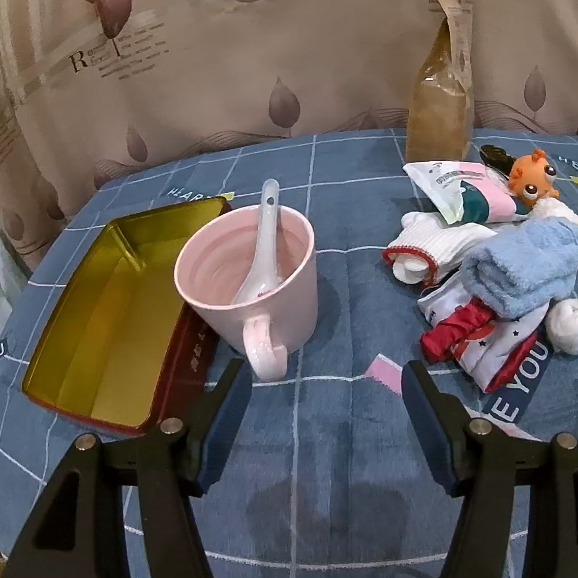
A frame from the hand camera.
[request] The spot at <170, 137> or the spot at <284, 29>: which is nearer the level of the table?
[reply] the spot at <170, 137>
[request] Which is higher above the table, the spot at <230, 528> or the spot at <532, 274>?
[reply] the spot at <532, 274>
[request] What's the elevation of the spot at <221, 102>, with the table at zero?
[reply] 0.089 m
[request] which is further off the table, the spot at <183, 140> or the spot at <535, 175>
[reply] the spot at <535, 175>
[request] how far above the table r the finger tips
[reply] 0.074 m
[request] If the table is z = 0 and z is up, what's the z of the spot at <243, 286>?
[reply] 0.024 m
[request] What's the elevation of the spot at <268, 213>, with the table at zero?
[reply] 0.071 m
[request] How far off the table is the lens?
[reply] 0.194 m
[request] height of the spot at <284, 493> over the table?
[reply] 0.000 m
